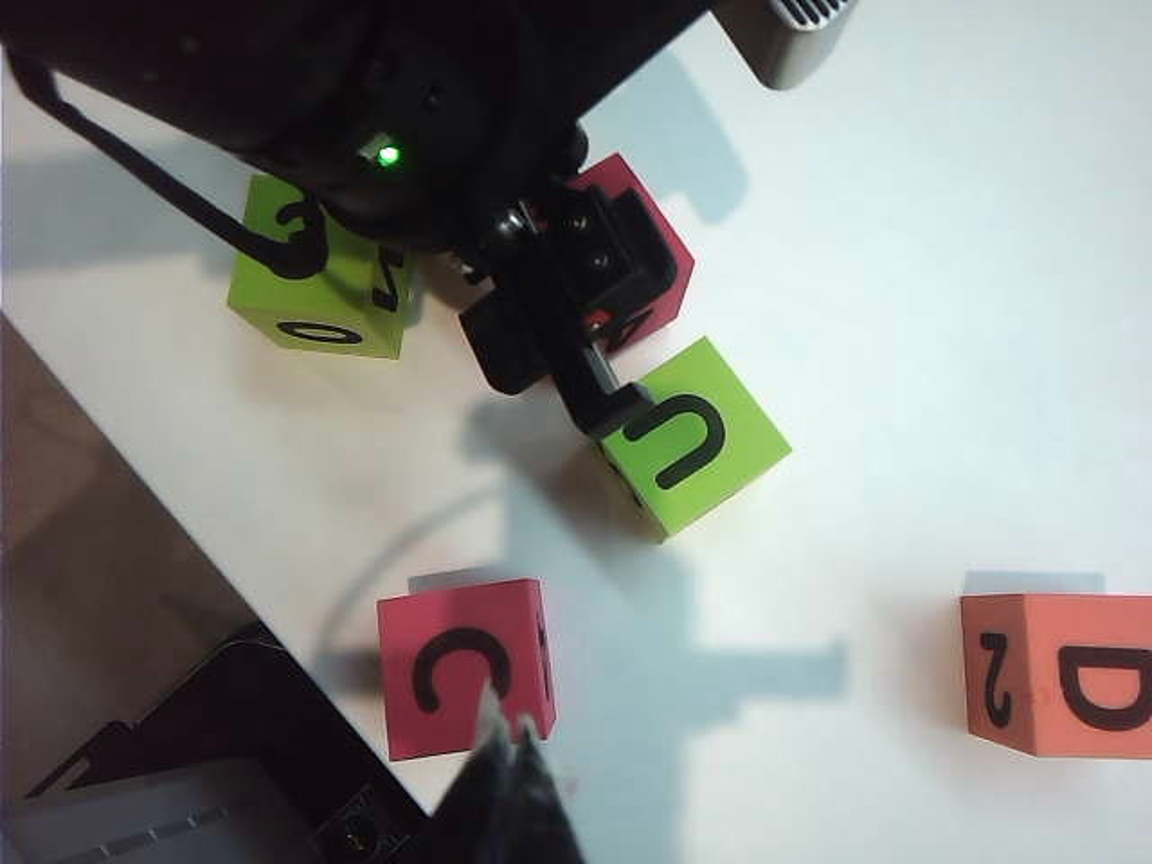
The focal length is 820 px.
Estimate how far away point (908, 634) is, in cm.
31.2
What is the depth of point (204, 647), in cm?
106.5
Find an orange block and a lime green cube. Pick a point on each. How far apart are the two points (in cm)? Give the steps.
Orange block: pixel (1057, 665), depth ≈ 26.0 cm
Lime green cube: pixel (706, 440), depth ≈ 27.8 cm
Offset in the image plane ≈ 12.9 cm
Depth offset = 27.8 - 26.0 = 1.8 cm
Straight-line distance = √(offset in the image plane² + depth offset²) = √(12.9² + 1.8²) = 13.0 cm
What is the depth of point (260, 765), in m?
0.896
